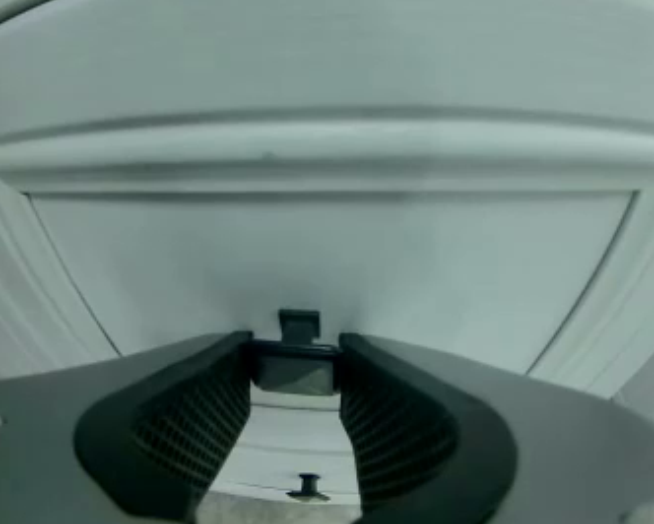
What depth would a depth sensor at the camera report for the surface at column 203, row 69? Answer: 61 mm
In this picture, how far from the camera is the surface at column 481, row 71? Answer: 58 mm
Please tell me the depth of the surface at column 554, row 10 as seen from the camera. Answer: 45 mm
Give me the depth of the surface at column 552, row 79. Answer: 57 mm
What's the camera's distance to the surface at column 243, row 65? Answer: 60 mm
